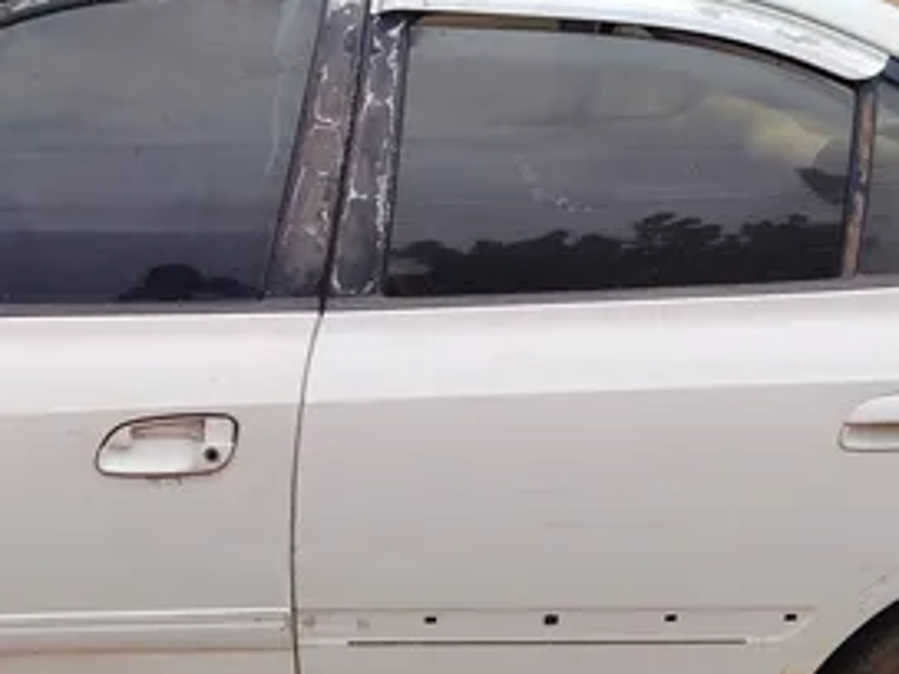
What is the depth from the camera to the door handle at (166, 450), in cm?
192.9
